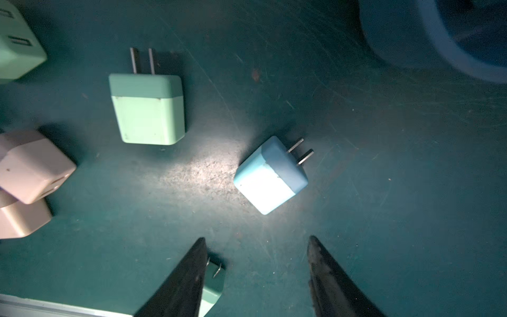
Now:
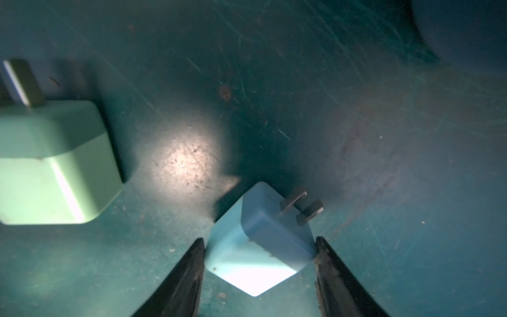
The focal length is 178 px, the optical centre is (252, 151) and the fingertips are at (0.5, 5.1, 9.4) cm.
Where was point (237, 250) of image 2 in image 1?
[257, 168]
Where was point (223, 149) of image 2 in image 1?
[251, 112]
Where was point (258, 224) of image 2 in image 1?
[272, 153]
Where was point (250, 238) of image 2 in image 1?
[266, 161]
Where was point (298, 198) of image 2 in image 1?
[298, 144]
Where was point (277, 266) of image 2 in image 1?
[282, 185]
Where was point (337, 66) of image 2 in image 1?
[323, 62]
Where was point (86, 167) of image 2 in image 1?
[175, 111]
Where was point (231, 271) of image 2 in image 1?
[250, 188]
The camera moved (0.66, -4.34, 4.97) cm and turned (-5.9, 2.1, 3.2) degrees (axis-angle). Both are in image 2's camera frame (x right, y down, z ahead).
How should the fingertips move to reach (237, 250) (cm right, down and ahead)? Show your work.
In image 1: (257, 168)
Lens distortion: small
With the camera's turn undone = (257, 168) rotated by (5.9, -2.1, -3.2) degrees = (251, 150)
Parallax in y = 150 − 250 = -100 px
Pixels from centre = 150 − 151 = -1 px
Depth = (focal length × move down − pixels from centre × move ahead) / parallax = (178 × (-4.34) − (-1) × 4.97) / (-100) = (-772.52 − (-4.97)) / (-100) = -767.55 / (-100) = 7.7 cm
Right of the camera ≈ -0.7 cm
Down from the camera ≈ 4.0 cm
From the fingertips = (right, down, depth) − fingertips = (-0.7, 4.0, 7.7) − (0.5, 5.1, 9.4) = (-1.2, -1.1, -1.7) cm
Would closing now pinch that exact spot? maybe
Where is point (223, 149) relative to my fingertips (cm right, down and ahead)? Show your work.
In image 1: (251, 112)
Lens distortion: small
With the camera's turn undone = (251, 112) rotated by (5.9, -2.1, -3.2) degrees = (242, 93)
Parallax in y = 93 − 149 = -56 px
Pixels from centre = 93 − 151 = -58 px
Depth = (focal length × move down − pixels from centre × move ahead) / parallax = (178 × (-4.34) − (-58) × 4.97) / (-56) = (-772.52 − (-288.26)) / (-56) = -484.26 / (-56) = 8.6 cm
Right of the camera = (x − centre x) × depth / focal length = (223 − 252) × 8.6 / 178 = -1.4 cm
Down from the camera = (y − centre y) × depth / focal length = (149 − 151) × 8.6 / 178 = -0.1 cm
From the fingertips = (right, down, depth) − fingertips = (-1.4, -0.1, 8.6) − (0.5, 5.1, 9.4) = (-1.9, -5.2, -0.8) cm
Would closing now pinch that exact spot? no
